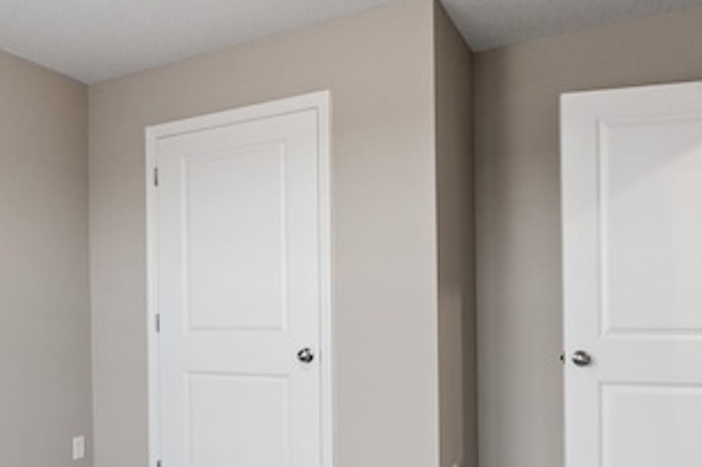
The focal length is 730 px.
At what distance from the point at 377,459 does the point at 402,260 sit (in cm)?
84

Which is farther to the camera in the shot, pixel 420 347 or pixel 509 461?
pixel 509 461

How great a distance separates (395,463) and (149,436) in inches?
52.1

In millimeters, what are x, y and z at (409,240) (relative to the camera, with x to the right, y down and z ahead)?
(219, 35, 3080)

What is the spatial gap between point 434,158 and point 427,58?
41 centimetres

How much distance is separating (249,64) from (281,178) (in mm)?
573

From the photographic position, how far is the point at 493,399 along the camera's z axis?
366 cm

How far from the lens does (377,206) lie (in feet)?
10.4

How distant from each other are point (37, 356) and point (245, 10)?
190cm

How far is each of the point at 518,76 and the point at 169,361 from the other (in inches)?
85.9

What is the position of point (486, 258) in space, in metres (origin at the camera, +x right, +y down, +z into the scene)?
(0.63, 0.13, 3.71)

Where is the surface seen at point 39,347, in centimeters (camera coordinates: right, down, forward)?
(-154, 56, 338)

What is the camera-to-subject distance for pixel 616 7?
3.41 metres

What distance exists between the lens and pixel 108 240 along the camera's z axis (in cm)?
374

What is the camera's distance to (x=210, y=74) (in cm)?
356

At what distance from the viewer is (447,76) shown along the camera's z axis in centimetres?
331

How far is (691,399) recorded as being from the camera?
10.3ft

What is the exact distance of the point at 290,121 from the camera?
11.0 feet

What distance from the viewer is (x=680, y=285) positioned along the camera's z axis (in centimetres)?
317
